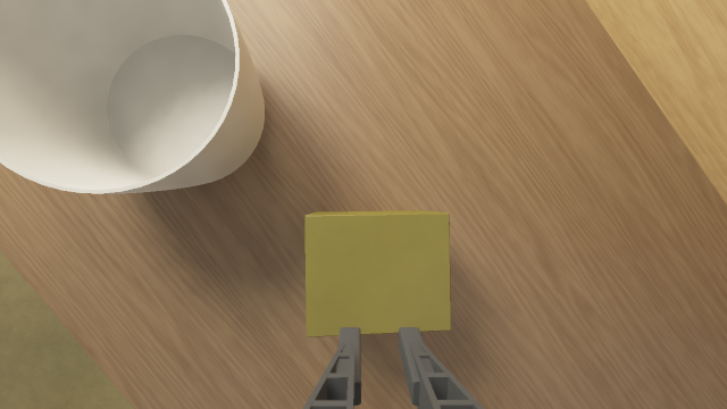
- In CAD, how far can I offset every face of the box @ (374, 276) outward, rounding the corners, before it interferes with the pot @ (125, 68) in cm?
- 7.9 centimeters
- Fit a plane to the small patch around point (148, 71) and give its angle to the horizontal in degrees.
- 0°
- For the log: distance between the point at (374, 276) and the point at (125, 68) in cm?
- 32.4 centimeters
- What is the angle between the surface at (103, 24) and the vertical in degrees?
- 8°
